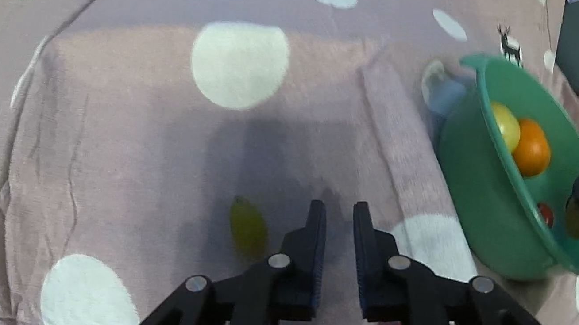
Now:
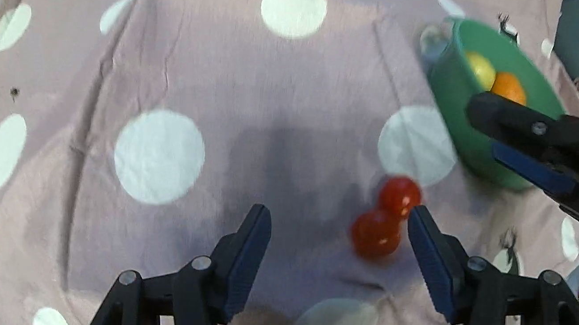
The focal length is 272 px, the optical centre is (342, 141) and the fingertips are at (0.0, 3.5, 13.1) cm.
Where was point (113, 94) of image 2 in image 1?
[19, 238]
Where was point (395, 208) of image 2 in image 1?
out of view
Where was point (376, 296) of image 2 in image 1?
out of view
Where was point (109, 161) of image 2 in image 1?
out of view
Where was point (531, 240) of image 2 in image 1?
[549, 315]
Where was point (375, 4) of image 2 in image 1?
[359, 40]
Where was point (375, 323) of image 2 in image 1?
out of view
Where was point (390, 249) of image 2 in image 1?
out of view
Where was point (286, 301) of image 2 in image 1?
out of view
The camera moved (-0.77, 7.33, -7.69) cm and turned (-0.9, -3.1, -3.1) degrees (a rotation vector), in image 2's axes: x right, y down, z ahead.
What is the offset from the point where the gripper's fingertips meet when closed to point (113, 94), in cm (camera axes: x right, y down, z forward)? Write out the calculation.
In image 1: (19, 238)
Lens distortion: too large to triangulate
Depth ≈ 14.0 cm
Right of the camera ≈ -16.3 cm
Down from the camera ≈ -3.3 cm
Offset = (right, down, depth) − fingertips = (-16.3, -3.3, 14.0) − (0.0, 3.5, 13.1) = (-16.3, -6.8, 0.9) cm
If I closed now, would that point be between the fingertips? no
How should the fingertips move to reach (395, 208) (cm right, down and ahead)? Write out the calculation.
In image 1: out of view, so can't triangulate
Depth ≈ 17.1 cm
Right of the camera ≈ 3.5 cm
Down from the camera ≈ 4.4 cm
Offset = (right, down, depth) − fingertips = (3.5, 4.4, 17.1) − (0.0, 3.5, 13.1) = (3.5, 0.9, 4.0) cm
If I closed now, would that point be between the fingertips? no
